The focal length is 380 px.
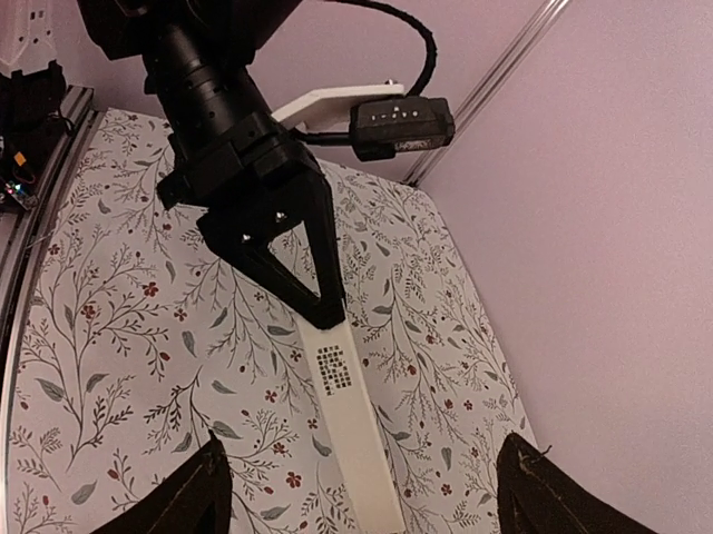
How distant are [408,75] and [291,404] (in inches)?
24.67

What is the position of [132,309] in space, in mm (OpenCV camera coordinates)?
(-240, 48, 353)

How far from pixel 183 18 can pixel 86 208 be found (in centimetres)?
32.6

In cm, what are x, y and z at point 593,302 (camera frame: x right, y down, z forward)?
(37.1, 6.0, 52.0)

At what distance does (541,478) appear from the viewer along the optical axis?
0.07 m

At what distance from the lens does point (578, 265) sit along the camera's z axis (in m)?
0.55

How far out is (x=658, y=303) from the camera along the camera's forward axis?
42.7 centimetres

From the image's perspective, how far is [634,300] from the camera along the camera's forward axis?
46.1cm

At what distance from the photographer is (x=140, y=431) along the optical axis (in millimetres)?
286

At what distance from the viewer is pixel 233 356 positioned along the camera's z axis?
1.271 ft

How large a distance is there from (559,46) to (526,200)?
0.33 meters

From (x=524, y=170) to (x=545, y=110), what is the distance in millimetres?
127

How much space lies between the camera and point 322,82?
25.88 inches

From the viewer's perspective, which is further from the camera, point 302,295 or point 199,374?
point 199,374

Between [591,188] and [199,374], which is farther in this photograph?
[591,188]

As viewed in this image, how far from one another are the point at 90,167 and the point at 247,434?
409 mm

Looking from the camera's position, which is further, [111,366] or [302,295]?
[111,366]

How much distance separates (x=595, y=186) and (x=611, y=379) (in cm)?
31.1

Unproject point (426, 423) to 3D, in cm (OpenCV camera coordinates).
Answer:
(8.9, 20.8, 46.1)

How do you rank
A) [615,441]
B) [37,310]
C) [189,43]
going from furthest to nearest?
[615,441] > [37,310] > [189,43]

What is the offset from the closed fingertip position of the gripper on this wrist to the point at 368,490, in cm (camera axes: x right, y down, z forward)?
(0.4, 7.5, 9.5)

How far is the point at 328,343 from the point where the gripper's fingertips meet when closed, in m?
0.11

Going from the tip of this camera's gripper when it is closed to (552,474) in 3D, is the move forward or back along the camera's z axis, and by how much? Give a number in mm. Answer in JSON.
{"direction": "back", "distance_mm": 26}

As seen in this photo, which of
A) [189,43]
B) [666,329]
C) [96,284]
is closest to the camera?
[189,43]

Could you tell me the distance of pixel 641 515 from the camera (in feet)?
1.21

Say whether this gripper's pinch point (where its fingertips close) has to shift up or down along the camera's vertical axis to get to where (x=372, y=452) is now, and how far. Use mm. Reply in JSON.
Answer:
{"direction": "down", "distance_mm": 51}

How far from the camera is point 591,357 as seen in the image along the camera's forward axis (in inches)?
20.02
